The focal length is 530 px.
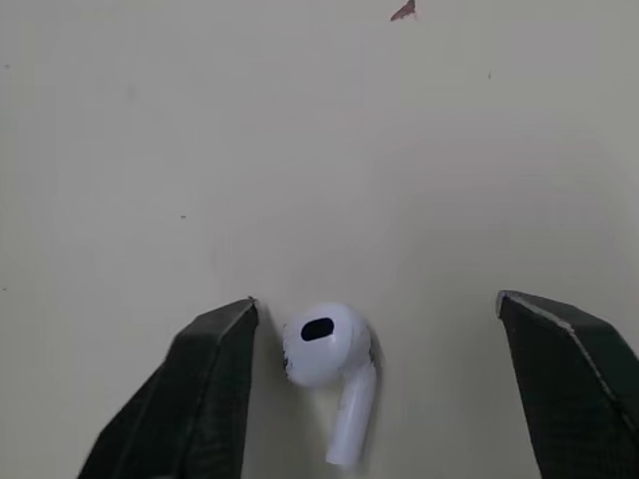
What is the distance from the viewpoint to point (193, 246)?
112 mm

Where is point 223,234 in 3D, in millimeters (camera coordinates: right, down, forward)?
(-20, -1, 111)

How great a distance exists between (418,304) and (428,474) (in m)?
0.03

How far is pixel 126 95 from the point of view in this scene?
12.4 cm

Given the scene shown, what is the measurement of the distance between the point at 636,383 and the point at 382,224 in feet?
0.18

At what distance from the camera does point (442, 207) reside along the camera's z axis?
108mm

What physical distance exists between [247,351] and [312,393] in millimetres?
18

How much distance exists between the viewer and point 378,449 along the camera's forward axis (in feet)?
0.32

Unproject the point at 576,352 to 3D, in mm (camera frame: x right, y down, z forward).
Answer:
(35, 16, 70)

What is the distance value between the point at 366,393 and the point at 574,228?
5.5 centimetres

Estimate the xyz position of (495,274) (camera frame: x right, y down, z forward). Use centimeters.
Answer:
(3.5, 0.7, 10.4)

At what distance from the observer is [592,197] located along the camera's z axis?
107 millimetres

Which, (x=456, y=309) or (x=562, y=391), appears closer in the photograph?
(x=562, y=391)

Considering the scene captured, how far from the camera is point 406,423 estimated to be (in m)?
0.10

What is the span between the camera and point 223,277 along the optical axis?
0.11m

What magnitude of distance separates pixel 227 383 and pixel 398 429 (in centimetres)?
3.8

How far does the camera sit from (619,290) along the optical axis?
0.336ft

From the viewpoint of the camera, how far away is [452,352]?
10.0cm

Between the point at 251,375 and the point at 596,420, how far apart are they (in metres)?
0.06

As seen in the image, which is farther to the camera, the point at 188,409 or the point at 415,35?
the point at 415,35

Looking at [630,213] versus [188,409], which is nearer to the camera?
[188,409]
